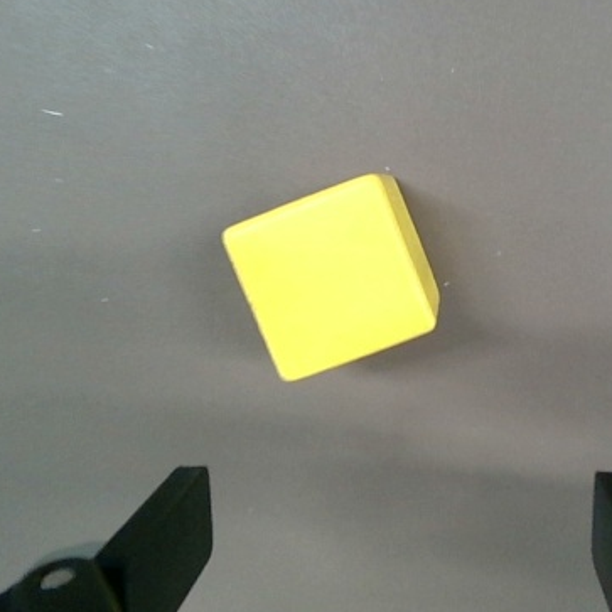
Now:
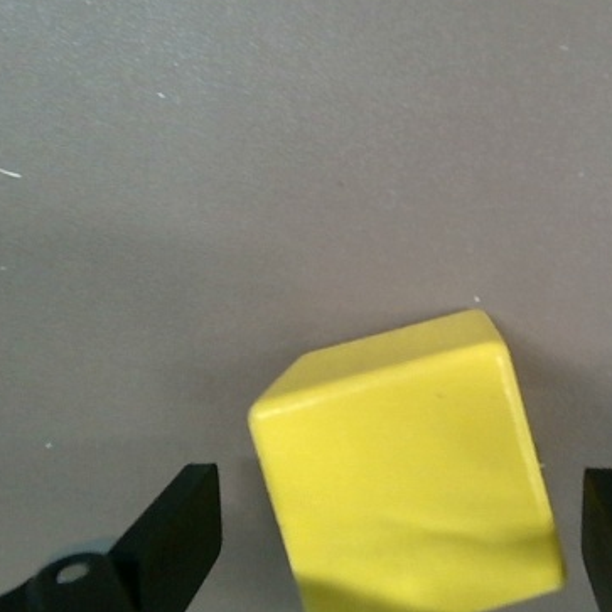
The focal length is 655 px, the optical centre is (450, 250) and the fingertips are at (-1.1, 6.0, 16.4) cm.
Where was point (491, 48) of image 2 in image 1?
out of view
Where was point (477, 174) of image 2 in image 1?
[378, 79]
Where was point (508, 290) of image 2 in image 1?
[410, 161]
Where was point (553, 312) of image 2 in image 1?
[444, 173]
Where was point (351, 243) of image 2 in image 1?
[293, 137]
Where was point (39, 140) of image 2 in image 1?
[71, 87]
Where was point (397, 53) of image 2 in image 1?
out of view
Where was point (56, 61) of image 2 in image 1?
[74, 30]
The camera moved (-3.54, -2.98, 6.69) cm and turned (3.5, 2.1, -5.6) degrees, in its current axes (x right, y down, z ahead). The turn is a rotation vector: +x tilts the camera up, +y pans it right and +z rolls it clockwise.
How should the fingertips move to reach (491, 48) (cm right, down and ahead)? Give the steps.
Same point in image 1: out of view, so can't triangulate
Estimated depth ≈ 16.2 cm
Right of the camera = (x - centre x) * depth / focal length = (491 - 450) * 16.2 / 655 = 1.0 cm
Down from the camera = (y - centre y) * depth / focal length = (48 - 250) * 16.2 / 655 = -5.0 cm
From the fingertips = (right, down, depth) - fingertips = (1.0, -5.0, 16.2) - (-1.1, 6.0, 16.4) = (2.1, -11.0, -0.2) cm
Is that point where the fingertips would close? no
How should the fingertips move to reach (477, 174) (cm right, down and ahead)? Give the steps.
Same point in image 1: (378, 79)
Lens distortion: small
With the camera's turn undone = (378, 79) rotated by (-3.5, -2.1, 5.6) degrees = (370, 113)
Shift in x = 370 - 477 = -107 px
Pixels from centre = 370 - 450 = -80 px
Depth = (focal length * move right - pixels from centre * move ahead) / shift = (655 * (-3.54) - (-80) * 6.69) / (-107) = (-2318.7 - (-535.2)) / (-107) = -1783.5 / (-107) = 16.7 cm
Right of the camera = (x - centre x) * depth / focal length = (477 - 450) * 16.7 / 655 = 0.7 cm
Down from the camera = (y - centre y) * depth / focal length = (174 - 250) * 16.7 / 655 = -1.9 cm
From the fingertips = (right, down, depth) - fingertips = (0.7, -1.9, 16.7) - (-1.1, 6.0, 16.4) = (1.8, -7.9, 0.3) cm
Is that point where the fingertips would close? no
